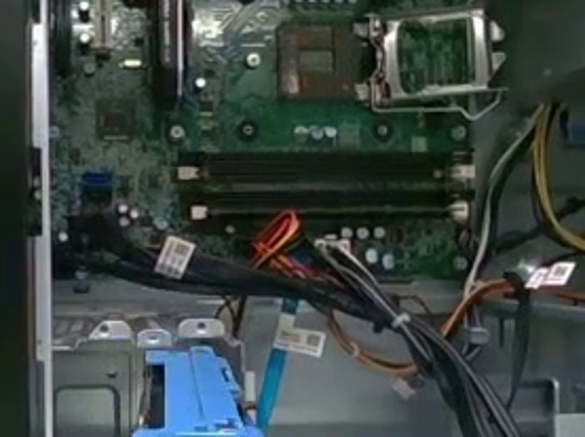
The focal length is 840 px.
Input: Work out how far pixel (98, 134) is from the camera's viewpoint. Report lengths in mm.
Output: It's 441 mm away.
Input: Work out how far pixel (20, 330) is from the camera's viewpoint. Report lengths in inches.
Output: The camera is 11.0 in from pixel (20, 330).
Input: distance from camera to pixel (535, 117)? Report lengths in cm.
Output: Close to 48.9 cm.
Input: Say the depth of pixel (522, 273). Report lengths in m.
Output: Around 0.496 m.
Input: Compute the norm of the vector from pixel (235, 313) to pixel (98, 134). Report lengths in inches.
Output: Roughly 4.9 in in a straight line.
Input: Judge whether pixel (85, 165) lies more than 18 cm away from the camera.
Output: yes
